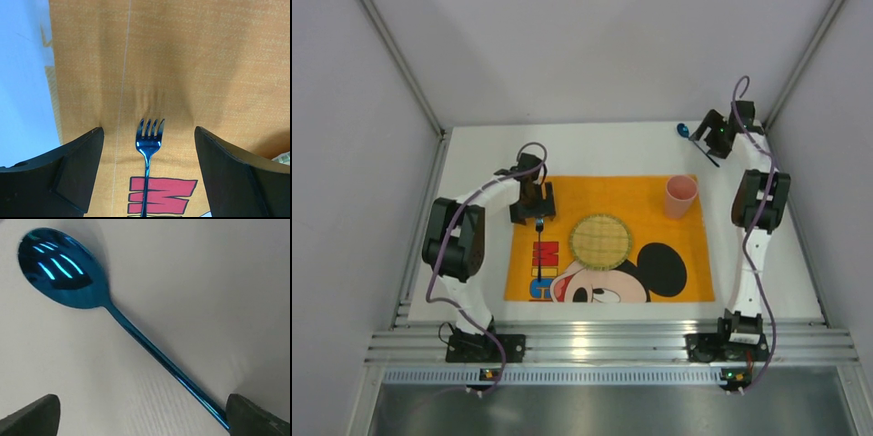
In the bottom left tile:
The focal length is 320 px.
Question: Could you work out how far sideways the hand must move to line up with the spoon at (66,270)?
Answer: 1.6 inches left

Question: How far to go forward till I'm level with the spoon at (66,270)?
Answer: approximately 2.5 inches

